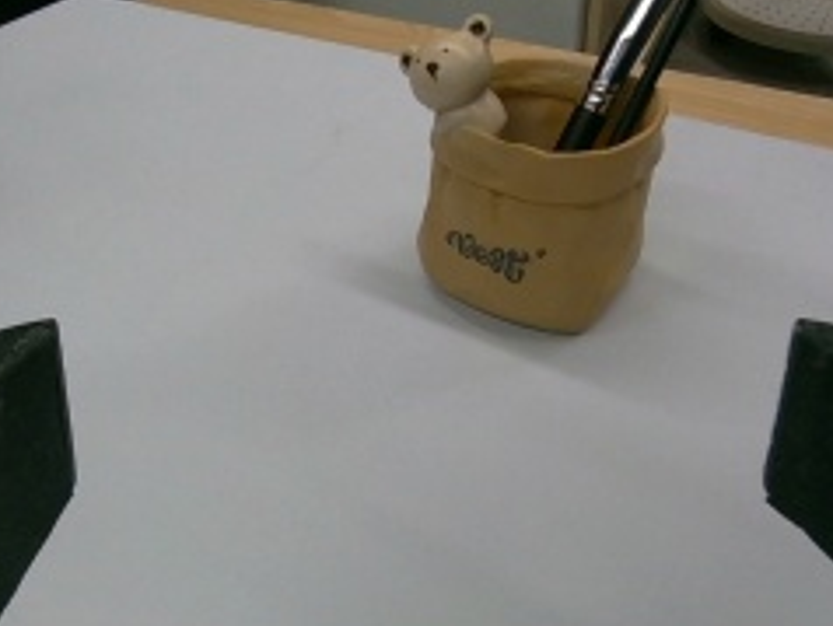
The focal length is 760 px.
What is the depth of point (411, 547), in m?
0.220
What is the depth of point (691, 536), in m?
0.213
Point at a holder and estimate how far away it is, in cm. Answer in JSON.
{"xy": [540, 211], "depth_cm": 24.6}
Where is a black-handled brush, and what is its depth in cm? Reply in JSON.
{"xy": [642, 15], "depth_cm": 25.5}
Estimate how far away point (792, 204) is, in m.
0.328
